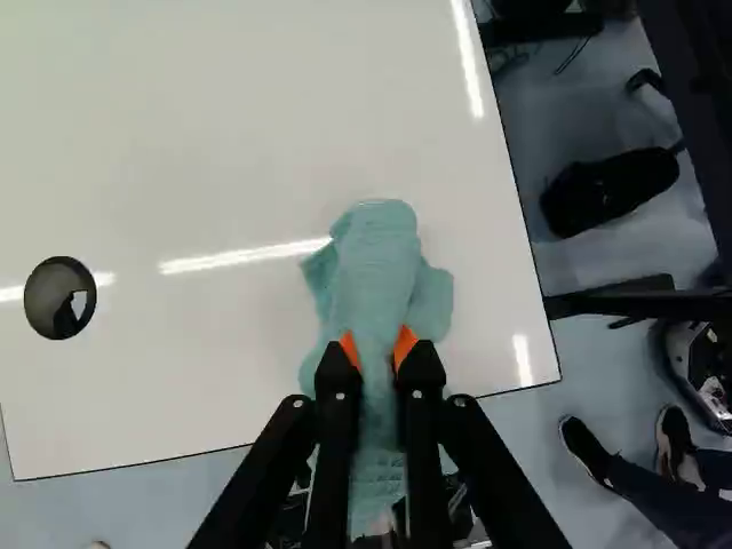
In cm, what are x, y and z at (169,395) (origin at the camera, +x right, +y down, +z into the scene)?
(-21.1, 11.3, 27.6)

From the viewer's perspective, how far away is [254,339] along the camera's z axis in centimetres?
28.0

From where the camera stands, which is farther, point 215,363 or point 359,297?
point 215,363

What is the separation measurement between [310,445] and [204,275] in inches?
9.17

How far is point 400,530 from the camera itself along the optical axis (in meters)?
0.596

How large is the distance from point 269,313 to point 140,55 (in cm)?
32.9

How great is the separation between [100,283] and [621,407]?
1582 millimetres

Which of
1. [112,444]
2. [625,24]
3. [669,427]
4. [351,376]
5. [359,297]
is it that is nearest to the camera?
[351,376]

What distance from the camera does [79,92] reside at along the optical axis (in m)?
0.293

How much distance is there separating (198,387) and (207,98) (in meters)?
0.308

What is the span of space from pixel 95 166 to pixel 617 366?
1.571 meters

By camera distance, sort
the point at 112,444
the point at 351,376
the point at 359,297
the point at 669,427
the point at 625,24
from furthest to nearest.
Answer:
1. the point at 625,24
2. the point at 669,427
3. the point at 112,444
4. the point at 359,297
5. the point at 351,376

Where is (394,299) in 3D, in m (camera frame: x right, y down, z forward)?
(0.010, 0.008, 0.147)

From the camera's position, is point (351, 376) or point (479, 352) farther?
point (479, 352)

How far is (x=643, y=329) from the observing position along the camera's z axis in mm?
1090

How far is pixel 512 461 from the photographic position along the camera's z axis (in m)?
0.097

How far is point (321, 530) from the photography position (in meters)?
0.079

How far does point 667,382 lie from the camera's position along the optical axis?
1.081 meters

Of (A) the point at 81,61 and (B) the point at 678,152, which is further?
(B) the point at 678,152

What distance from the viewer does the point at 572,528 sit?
3.393 ft

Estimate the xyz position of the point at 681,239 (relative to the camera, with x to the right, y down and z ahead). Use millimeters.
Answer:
(1293, -191, 1114)

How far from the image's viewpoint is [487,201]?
290mm

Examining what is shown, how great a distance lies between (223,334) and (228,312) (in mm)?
23
